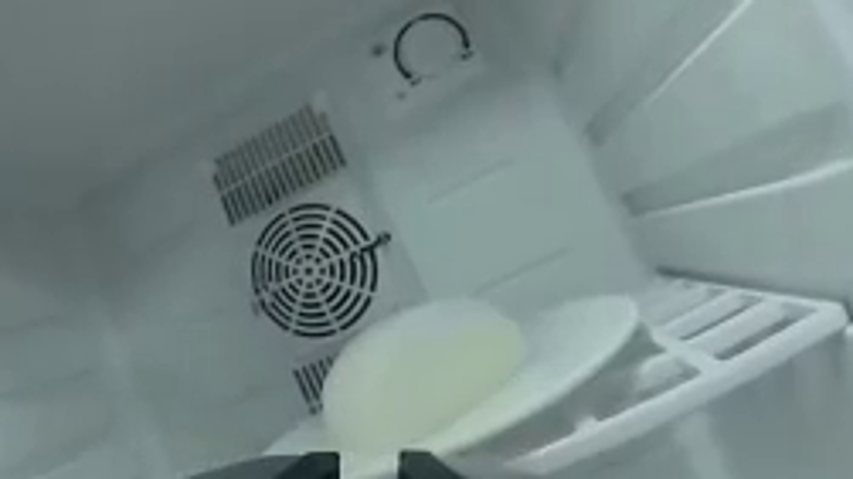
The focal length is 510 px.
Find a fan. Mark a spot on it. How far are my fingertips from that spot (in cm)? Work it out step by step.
Where the fingertips would meet: at (324, 448), depth ≈ 10.7 cm
Fan: at (310, 270), depth ≈ 31.0 cm
Forward = object depth - fingertip depth = 31.0 - 10.7 = 20.3 cm
Right of the fingertips ≈ -2.1 cm
Down from the fingertips ≈ -1.4 cm
Total distance = √(forward² + right² + down²) = √(20.3² + (-2.1)² + (-1.4)²) = 20.5 cm
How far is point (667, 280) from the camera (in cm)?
22.9
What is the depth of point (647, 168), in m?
0.197
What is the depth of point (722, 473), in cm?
23.5
